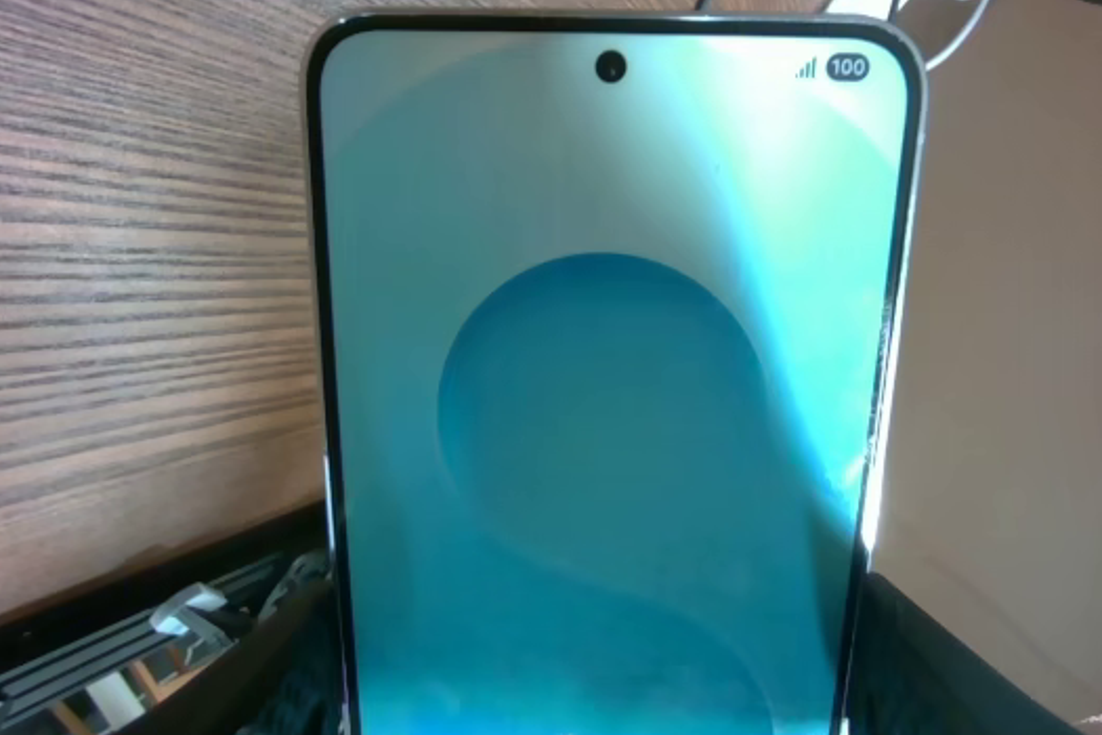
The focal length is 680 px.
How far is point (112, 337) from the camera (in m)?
0.196
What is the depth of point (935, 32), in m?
0.610
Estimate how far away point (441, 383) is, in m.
0.079
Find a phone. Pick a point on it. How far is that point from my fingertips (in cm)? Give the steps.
Where the fingertips would meet: pixel (589, 614), depth ≈ 9.5 cm
Phone: pixel (616, 183), depth ≈ 7.4 cm
Forward = object depth - fingertip depth = 7.4 - 9.5 = -2.1 cm
Right of the fingertips ≈ 0.3 cm
Down from the fingertips ≈ -5.4 cm
Straight-line distance = √(forward² + right² + down²) = √((-2.1)² + 0.3² + (-5.4)²) = 5.8 cm
